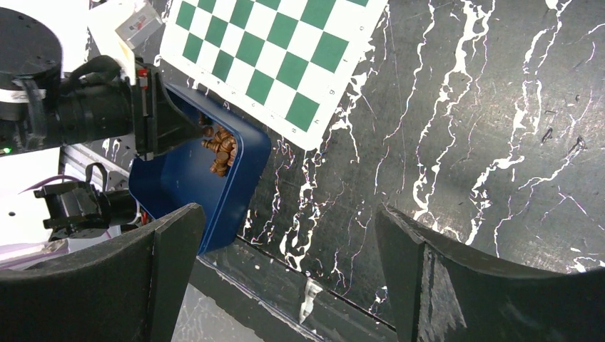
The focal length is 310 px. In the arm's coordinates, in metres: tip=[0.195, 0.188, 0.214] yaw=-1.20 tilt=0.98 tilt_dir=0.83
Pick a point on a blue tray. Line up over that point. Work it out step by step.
Blue tray: at (173, 181)
Going straight down, the gripper lands at: (400, 184)
Error right in the image ~ -0.366 m
Error up in the image ~ -0.005 m
Image right, in the arm's axes = (cos(yaw), sin(yaw)) = (cos(-1.20), sin(-1.20)) = (0.362, -0.932)
Image up, in the arm's axes = (-sin(yaw), cos(yaw)) = (0.932, 0.362)
Move = error right * image right + error up * image up = -0.366 * (0.362, -0.932) + (-0.005) * (0.932, 0.362) = (-0.137, 0.339) m
New position = tip + move = (0.195, 0.188) + (-0.137, 0.339) = (0.058, 0.527) m
Distance to move = sqrt((-0.137)**2 + 0.339**2) = 0.366 m
Already lined up (within 0.02 m)? 0.366 >= 0.02, so no
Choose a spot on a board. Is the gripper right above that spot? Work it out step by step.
Board: at (272, 51)
Going straight down, the gripper lands at: (400, 184)
Error right in the image ~ -0.157 m
Error up in the image ~ 0.164 m
Image right, in the arm's axes = (cos(yaw), sin(yaw)) = (cos(-1.20), sin(-1.20)) = (0.362, -0.932)
Image up, in the arm's axes = (-sin(yaw), cos(yaw)) = (0.932, 0.362)
Move = error right * image right + error up * image up = -0.157 * (0.362, -0.932) + 0.164 * (0.932, 0.362) = (0.096, 0.206) m
New position = tip + move = (0.195, 0.188) + (0.096, 0.206) = (0.291, 0.394) m
Distance to move = sqrt(0.096**2 + 0.206**2) = 0.227 m
Lined up (within 0.02 m)? 0.227 >= 0.02, so no
